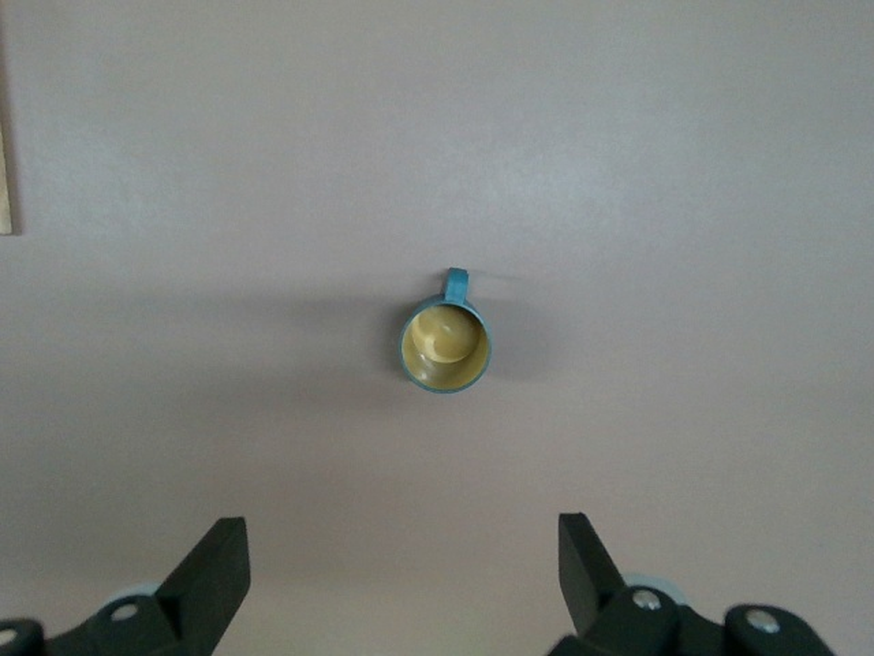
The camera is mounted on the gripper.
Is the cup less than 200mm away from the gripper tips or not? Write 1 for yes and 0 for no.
0
